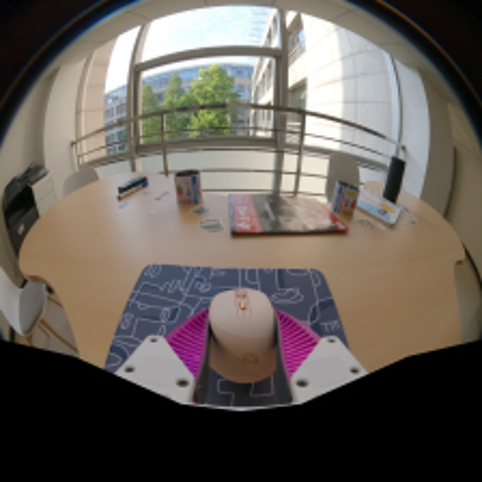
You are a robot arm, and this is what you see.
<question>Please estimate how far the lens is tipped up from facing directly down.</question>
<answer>54 degrees</answer>
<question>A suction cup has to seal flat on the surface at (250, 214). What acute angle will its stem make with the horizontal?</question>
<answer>88 degrees</answer>
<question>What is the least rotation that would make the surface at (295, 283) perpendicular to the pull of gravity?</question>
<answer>1 degree</answer>
